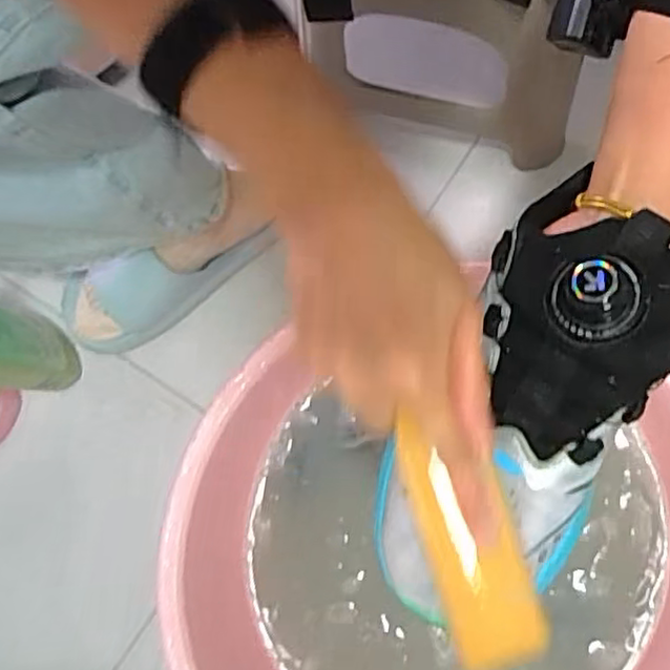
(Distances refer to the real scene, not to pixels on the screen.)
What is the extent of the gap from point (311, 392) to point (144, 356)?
0.657ft

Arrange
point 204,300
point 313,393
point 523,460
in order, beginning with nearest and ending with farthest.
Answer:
point 523,460 → point 313,393 → point 204,300

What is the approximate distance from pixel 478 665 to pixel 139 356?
55.2 centimetres

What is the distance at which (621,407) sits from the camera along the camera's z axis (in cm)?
29.4

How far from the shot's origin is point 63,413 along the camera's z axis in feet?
2.58

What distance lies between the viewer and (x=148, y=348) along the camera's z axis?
0.77 m

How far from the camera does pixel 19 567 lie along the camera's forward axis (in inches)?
29.68

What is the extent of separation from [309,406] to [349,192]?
0.42 meters

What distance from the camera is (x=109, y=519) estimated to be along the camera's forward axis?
29.57 inches

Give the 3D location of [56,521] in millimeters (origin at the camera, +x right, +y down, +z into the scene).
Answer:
(-259, 178, 759)

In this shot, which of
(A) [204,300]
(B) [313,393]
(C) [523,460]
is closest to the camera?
(C) [523,460]

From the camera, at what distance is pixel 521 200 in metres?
0.74

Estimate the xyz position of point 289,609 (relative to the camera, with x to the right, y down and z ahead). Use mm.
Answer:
(-31, 239, 647)

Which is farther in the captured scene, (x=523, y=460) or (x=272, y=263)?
(x=272, y=263)

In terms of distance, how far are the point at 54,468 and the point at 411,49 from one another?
568 millimetres

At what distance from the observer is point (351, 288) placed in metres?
0.28

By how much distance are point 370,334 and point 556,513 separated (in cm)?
13.0

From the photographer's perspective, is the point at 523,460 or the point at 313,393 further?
the point at 313,393

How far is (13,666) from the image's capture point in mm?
731

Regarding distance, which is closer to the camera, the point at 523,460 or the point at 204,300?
the point at 523,460

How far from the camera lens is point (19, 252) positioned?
0.67m

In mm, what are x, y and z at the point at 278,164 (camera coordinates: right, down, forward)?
(-19, -68, 276)
